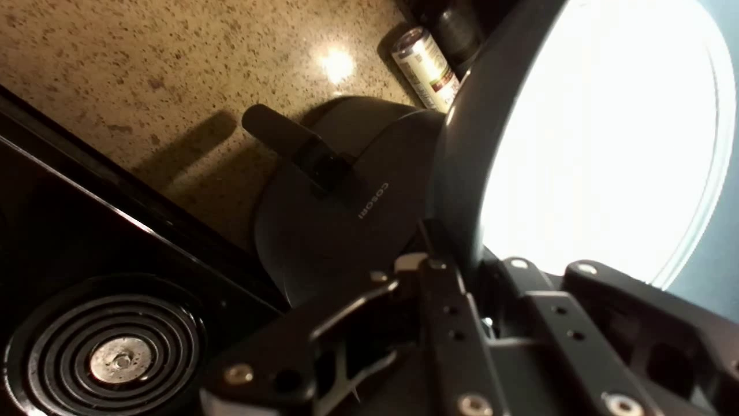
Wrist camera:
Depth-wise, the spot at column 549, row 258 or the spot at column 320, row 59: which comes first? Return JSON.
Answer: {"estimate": "spot at column 549, row 258"}
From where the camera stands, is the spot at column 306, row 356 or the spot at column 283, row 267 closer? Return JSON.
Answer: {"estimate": "spot at column 306, row 356"}
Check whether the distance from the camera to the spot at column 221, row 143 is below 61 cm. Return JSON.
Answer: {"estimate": true}
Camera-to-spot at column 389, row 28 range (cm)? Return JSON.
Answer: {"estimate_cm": 52.7}
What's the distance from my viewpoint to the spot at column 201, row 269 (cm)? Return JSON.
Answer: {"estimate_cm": 45.0}
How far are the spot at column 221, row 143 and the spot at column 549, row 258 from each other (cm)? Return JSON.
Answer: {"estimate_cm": 37.3}
